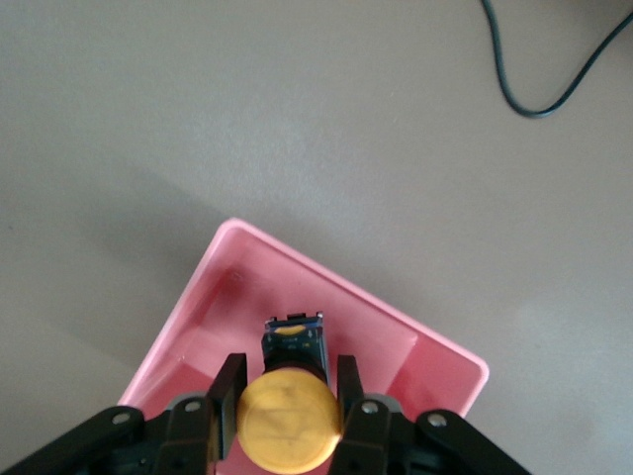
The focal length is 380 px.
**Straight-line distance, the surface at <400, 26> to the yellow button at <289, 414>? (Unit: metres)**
0.230 metres.

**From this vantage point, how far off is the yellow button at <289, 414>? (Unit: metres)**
0.127 metres.

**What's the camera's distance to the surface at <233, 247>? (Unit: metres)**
0.211 metres.

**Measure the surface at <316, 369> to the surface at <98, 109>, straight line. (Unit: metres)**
0.197 metres.

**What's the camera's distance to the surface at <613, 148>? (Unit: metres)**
0.254 metres.

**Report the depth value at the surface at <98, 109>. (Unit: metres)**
0.225 metres.

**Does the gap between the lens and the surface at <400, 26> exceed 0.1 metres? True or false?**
True.

